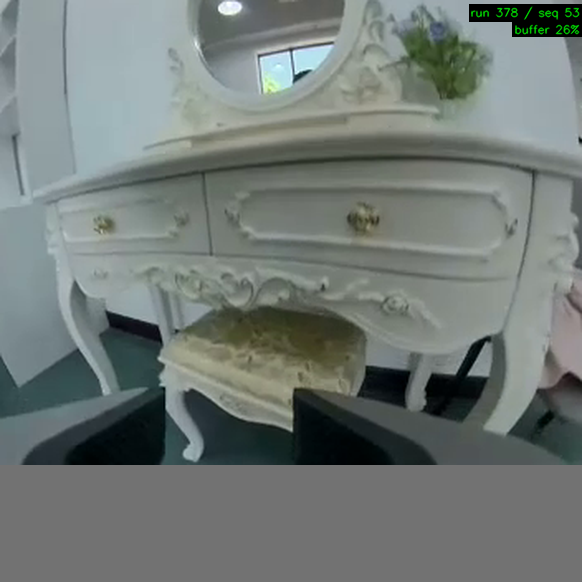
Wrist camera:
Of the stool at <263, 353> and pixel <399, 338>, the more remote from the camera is the stool at <263, 353>.
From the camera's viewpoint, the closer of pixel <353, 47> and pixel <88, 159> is pixel <353, 47>.
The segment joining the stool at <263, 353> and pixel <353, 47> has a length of 0.726 metres.
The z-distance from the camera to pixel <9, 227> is 0.582 metres.
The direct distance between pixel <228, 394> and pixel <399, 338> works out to 0.275 metres.
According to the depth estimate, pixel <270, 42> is 0.644 metres from the camera.
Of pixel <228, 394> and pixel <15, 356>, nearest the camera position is pixel <228, 394>.
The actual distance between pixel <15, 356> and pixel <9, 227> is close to 0.558 metres.
